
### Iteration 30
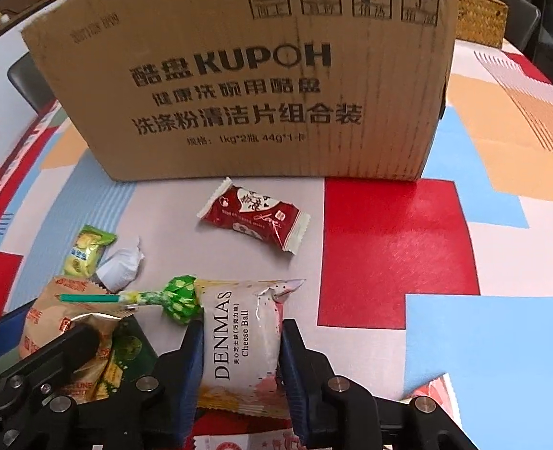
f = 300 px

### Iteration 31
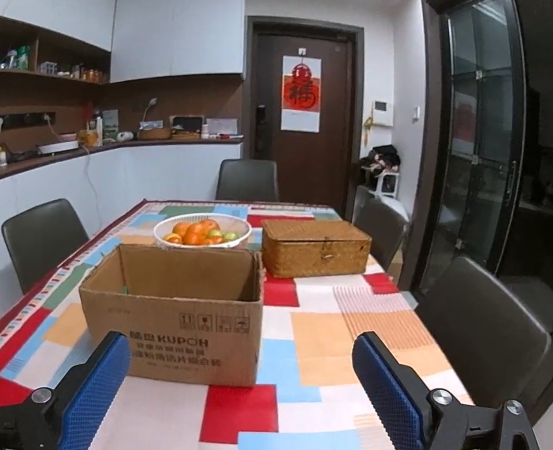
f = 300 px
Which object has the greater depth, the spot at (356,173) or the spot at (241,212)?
spot at (356,173)

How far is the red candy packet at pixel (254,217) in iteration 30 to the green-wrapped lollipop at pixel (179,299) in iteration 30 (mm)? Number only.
57

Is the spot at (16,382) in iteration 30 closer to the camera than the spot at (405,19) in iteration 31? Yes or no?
yes

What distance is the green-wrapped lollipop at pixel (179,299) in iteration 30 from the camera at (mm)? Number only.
133

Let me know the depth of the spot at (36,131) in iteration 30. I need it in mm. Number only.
317

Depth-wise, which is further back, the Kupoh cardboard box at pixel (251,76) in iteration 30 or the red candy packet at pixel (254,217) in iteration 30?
red candy packet

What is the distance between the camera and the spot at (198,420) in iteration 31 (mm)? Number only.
297

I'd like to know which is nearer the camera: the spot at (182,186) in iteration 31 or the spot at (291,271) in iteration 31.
spot at (291,271) in iteration 31

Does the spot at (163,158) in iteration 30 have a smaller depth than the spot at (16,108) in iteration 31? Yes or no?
yes

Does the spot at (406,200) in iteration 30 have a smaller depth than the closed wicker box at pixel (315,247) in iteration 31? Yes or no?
yes

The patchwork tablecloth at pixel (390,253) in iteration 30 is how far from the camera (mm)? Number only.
156

